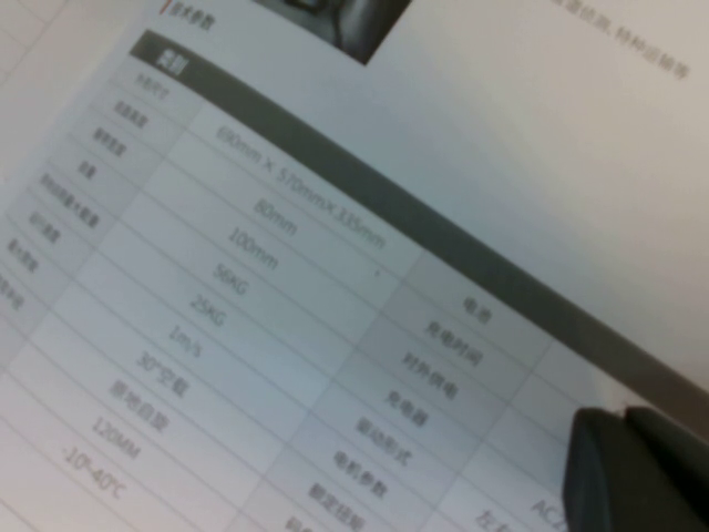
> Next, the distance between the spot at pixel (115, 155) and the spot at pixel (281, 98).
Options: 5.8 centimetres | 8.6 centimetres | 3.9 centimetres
3.9 centimetres
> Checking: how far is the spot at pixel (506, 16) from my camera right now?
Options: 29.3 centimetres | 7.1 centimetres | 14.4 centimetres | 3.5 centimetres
14.4 centimetres
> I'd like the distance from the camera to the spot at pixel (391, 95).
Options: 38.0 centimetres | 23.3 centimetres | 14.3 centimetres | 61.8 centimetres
14.3 centimetres
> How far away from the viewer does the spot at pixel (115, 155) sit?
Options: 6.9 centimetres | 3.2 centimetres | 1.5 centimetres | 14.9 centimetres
14.9 centimetres
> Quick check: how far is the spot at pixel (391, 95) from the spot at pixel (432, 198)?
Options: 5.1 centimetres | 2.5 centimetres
2.5 centimetres
